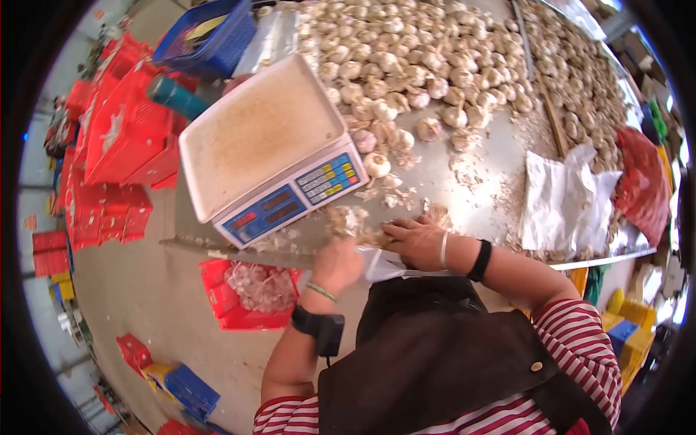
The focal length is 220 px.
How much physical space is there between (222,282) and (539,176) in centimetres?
152.5

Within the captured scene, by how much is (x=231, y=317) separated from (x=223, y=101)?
1168mm

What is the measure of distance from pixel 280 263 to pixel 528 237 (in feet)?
2.01

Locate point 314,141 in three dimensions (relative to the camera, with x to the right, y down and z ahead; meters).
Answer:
(-0.071, -0.133, 0.356)

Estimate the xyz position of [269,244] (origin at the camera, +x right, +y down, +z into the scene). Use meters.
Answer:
(-0.196, 0.056, 0.475)

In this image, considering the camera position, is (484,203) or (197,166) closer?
(197,166)

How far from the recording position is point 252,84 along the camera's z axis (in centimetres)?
35.6

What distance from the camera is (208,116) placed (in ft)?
1.17

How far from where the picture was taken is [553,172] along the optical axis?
404 mm

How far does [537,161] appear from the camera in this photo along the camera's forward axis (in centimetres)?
42.7

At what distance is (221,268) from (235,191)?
1.05 m

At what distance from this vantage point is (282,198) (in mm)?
411

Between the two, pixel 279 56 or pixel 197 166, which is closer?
pixel 197 166

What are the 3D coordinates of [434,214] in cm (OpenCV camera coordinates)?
(16.5, -1.0, 44.9)

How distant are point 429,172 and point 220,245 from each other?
544 millimetres

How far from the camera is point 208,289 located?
101.0cm

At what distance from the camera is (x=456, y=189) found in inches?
17.91

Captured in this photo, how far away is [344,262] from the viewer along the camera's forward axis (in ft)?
1.16

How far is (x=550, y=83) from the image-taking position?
0.37m

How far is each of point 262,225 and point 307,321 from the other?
0.23 meters
